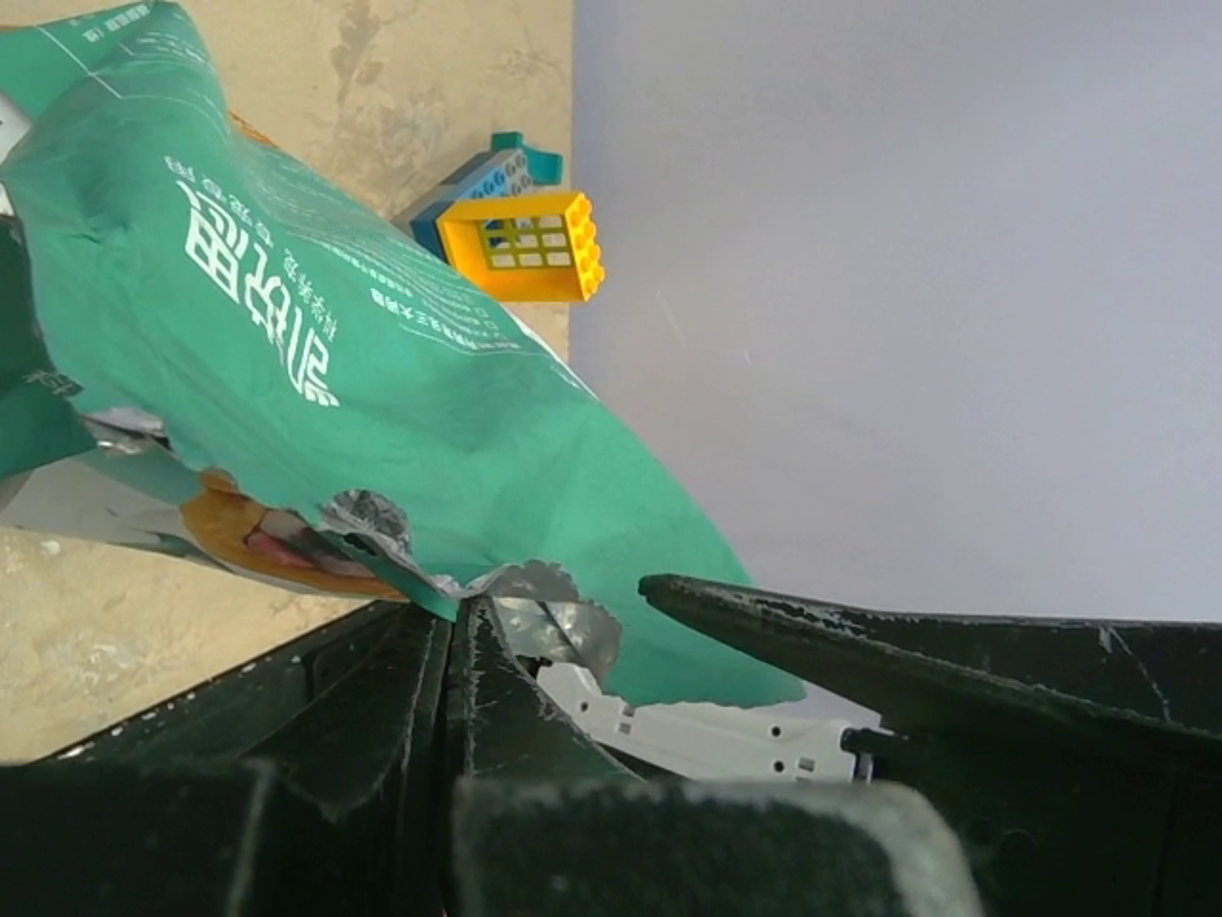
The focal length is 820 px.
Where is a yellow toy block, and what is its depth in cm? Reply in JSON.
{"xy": [518, 239], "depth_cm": 57.1}
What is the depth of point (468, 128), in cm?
63.9
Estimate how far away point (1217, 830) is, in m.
0.115
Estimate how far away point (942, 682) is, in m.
0.132
